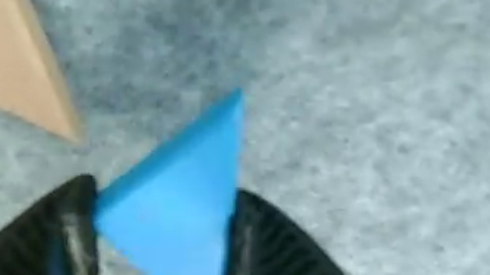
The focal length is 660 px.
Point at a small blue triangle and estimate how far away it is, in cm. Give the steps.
Location: (164, 214)
Endpoints: (98, 199), (232, 215)
Apparent span = sqrt((232 - 98)^2 + (215 - 199)^2) = 135 px
True span: about 2.3 cm
Distance from the camera = focal length * true span / apparent span = 660 * 2.3 / 135 = 11.2 cm
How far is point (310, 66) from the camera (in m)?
0.123
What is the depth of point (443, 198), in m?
0.135
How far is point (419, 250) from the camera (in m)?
0.141
